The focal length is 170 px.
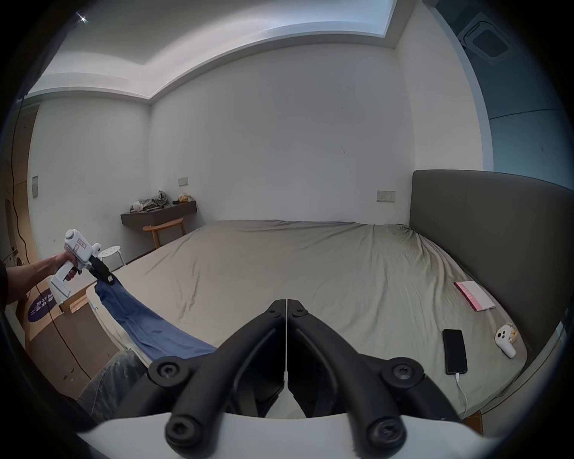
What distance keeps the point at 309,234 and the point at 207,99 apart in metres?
1.86

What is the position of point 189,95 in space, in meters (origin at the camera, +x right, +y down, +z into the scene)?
(-1.214, -1.672, 1.437)

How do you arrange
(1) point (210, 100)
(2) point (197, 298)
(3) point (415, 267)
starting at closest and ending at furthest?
1. (2) point (197, 298)
2. (3) point (415, 267)
3. (1) point (210, 100)

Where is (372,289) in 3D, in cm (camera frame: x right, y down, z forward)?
(33.0, 23.0, 57.9)

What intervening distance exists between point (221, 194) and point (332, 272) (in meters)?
1.45

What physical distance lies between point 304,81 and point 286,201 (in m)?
1.19

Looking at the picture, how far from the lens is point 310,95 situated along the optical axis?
1210 mm

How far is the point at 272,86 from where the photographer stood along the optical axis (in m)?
1.25

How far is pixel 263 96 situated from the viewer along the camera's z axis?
130.1 centimetres

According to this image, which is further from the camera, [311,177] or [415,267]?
[311,177]

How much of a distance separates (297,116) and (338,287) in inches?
55.94

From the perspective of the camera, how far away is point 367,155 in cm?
126.5

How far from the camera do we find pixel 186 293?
0.59 meters

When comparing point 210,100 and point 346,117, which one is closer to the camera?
point 346,117

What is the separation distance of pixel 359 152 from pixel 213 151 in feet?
4.76

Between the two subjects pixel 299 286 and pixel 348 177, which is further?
pixel 348 177

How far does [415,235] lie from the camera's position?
1077 mm

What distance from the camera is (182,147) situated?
1660 millimetres

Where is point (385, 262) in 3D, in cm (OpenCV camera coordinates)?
(50.0, 16.4, 76.1)

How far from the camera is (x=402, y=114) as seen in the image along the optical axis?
1.05m

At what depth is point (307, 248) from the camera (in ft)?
3.27

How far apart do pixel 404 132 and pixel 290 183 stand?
1.17 meters

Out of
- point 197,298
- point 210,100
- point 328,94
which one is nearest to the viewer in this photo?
point 197,298
